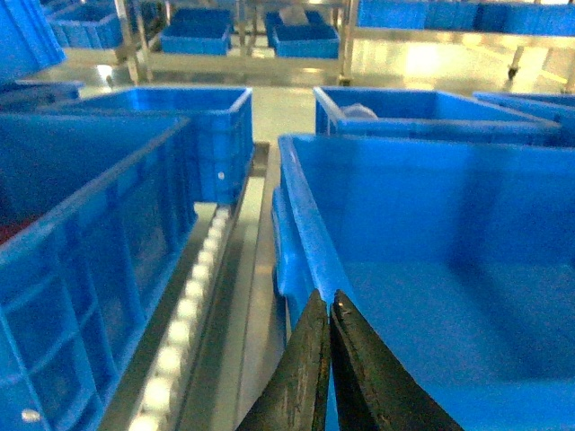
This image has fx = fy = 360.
From the viewpoint of this photo, pixel <421, 95> is 96.2 cm away.
Checking the blue crate at <90, 233> against the roller rail at <193, 296>, the farther from the camera turns out to be the roller rail.
The distance from the roller rail at <193, 296> to the blue crate at <90, 233> is 18.7 cm.
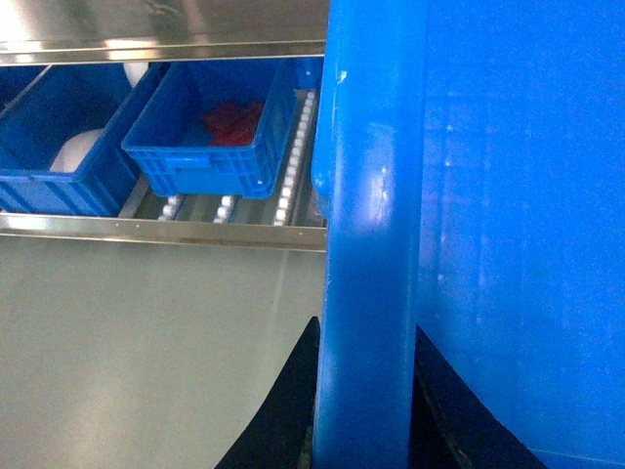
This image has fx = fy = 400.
From the viewpoint of this photo, the blue box at <210, 132> is 106.8 cm away.
Checking pixel <403, 151> against pixel <514, 310>, the farther from the camera turns out to be pixel <514, 310>.
The distance from pixel <403, 151> to the blue box at <210, 132> is 108.5 cm.
